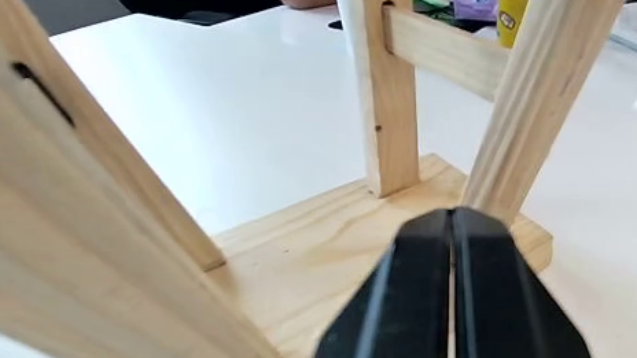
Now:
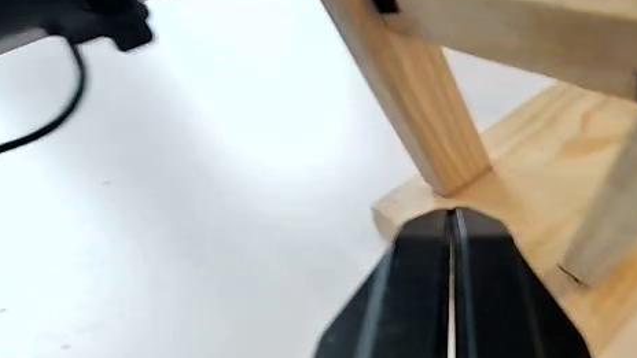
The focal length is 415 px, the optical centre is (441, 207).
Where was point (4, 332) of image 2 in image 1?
out of view
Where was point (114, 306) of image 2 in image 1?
out of view
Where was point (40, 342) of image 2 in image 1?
out of view
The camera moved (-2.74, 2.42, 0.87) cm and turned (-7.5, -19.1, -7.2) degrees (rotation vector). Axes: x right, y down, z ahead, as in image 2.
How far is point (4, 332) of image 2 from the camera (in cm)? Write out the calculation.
Match in image 1: out of view, so can't triangulate
Depth ≈ 21.7 cm
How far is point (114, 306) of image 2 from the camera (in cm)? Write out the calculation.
Match in image 1: out of view, so can't triangulate
Depth ≈ 22.5 cm
